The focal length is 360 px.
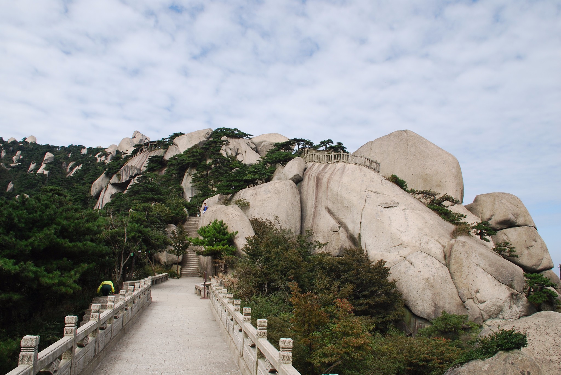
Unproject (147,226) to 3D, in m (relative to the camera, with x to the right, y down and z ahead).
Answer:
(-9.60, 2.85, 25.94)

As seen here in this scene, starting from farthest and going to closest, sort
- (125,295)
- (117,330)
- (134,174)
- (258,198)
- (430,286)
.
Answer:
(134,174)
(258,198)
(430,286)
(125,295)
(117,330)

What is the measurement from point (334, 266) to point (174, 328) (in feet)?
27.9

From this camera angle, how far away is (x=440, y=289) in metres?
17.0

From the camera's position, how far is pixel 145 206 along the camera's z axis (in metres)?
28.5

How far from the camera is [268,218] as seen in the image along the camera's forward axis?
23.8m

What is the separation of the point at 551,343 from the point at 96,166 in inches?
2565

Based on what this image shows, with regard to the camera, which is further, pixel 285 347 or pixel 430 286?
pixel 430 286

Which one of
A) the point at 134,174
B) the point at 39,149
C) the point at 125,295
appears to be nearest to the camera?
the point at 125,295

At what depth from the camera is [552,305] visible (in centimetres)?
1756

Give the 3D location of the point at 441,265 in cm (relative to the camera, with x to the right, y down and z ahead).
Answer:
(797, 384, 1772)

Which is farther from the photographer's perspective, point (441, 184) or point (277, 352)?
point (441, 184)

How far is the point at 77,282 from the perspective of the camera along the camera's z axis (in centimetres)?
1268

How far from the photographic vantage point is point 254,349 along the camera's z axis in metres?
6.84

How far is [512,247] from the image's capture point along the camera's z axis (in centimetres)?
2052

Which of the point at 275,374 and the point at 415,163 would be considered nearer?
the point at 275,374

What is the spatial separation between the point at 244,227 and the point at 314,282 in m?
7.34

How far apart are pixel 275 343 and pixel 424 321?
33.5 ft

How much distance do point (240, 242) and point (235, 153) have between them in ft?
90.1

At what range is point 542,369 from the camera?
10.9 metres

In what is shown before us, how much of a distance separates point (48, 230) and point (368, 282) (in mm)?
12811

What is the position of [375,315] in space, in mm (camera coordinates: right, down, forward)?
(4244, 5728, 15984)

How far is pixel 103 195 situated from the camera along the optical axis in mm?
50281
